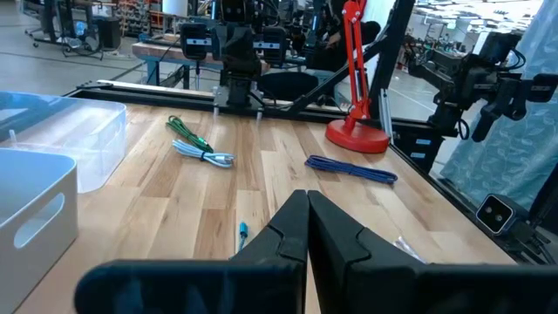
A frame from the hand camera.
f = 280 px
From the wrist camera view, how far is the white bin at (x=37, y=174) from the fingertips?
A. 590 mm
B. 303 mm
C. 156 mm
B.
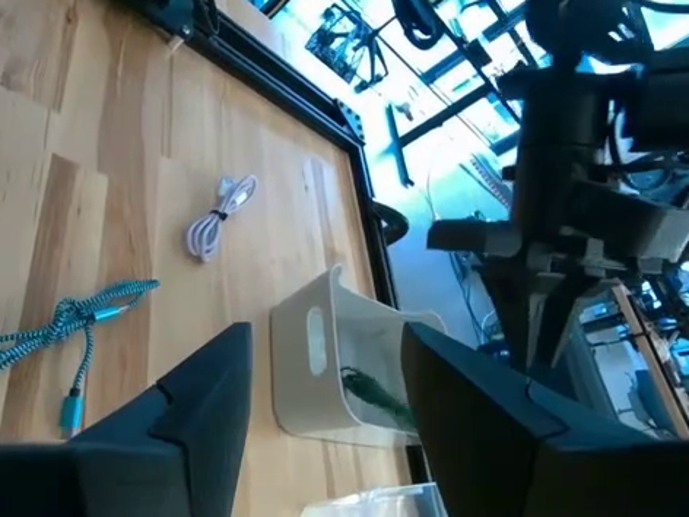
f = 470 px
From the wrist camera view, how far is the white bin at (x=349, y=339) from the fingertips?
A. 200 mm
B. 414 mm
B.
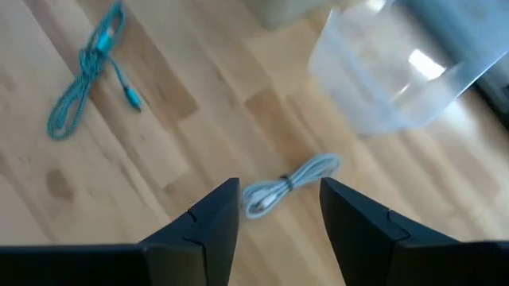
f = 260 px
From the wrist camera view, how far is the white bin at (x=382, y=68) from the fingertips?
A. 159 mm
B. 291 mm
B.
